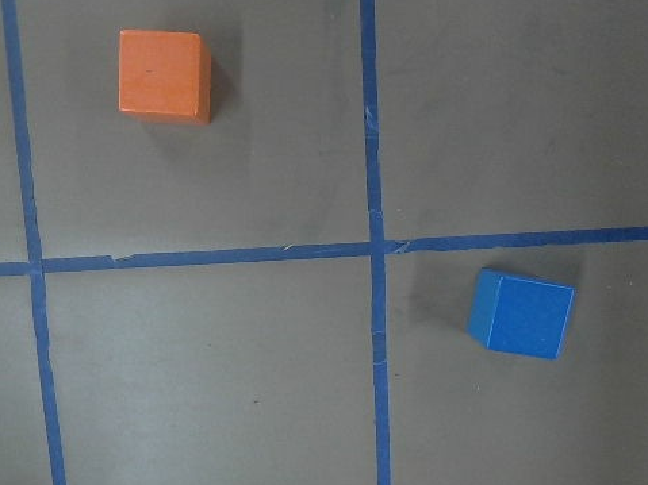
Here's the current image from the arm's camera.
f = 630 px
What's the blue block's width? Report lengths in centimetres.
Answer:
6.1 cm
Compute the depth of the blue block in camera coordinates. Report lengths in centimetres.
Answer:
40.0 cm
